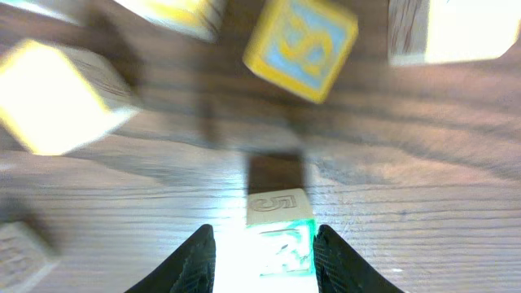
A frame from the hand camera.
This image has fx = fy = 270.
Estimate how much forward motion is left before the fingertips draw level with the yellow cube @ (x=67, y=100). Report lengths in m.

roughly 0.018 metres

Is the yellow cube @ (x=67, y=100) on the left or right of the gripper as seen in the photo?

left

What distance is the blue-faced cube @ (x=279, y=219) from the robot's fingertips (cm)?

roughly 1.6 centimetres

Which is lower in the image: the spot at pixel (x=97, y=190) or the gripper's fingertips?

the gripper's fingertips

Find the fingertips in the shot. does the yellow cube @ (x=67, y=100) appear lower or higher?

higher

